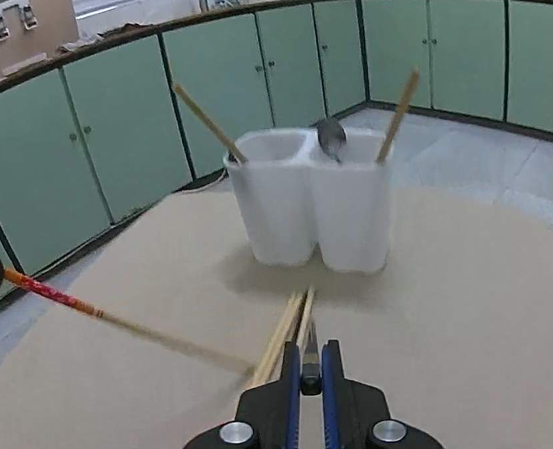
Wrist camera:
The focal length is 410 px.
Query: Looking at this photo, what's the depth of pixel 522,265, in millimetres? Answer in a sentence.
Result: The distance from the camera to pixel 522,265 is 342 millimetres.
Query: If I'm looking through this camera, how far away is pixel 259,12, in millimetres? Answer in a sentence.
Result: The range from the camera to pixel 259,12 is 1724 millimetres.
Query: Is the distance from the camera to pixel 454,39 greater than the distance to pixel 333,318? True or false?
Result: True
Query: Camera distance of pixel 470,305, in millimetres? Answer in a sentence.
Result: Pixel 470,305 is at a depth of 316 millimetres.
Query: Say how far pixel 114,431 is from pixel 397,242. [millimetres] Answer in a sentence.
Result: The actual distance between pixel 114,431 and pixel 397,242 is close to 324 millimetres.
Query: Report the depth value at pixel 397,242. [millimetres] Answer in a sentence.
Result: From the viewpoint of this photo, pixel 397,242 is 413 millimetres away.
Query: How distant is pixel 522,265 from pixel 333,318, in millimetres? Answer in a sentence.
Result: The Euclidean distance from pixel 333,318 to pixel 522,265 measures 194 millimetres.
Query: In this image, is pixel 114,431 over 350 millimetres away from the camera? True or false?
Result: False
